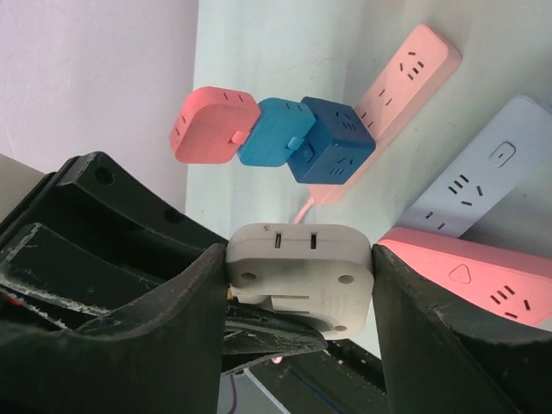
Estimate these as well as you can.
Question: How far back from the surface at 40,260 is the surface at 148,29 along the optical axis? I need it in inches. Leave out the unit.
Answer: 24.1

Question: Is the surface at 407,363 farther from the camera than the surface at 371,108, or is it the other way around?
Answer: surface at 371,108

Question: Which is nearer to us in this shot, the surface at 196,334 or the surface at 97,45?
Answer: surface at 196,334

Question: From this vantage point, how far off is the surface at 9,47? I need it in inches. Leave out the unit.
Answer: 24.8

Question: Distance from the surface at 97,45 to the surface at 196,334? I need it in inches. Leave out the unit.
Answer: 29.8

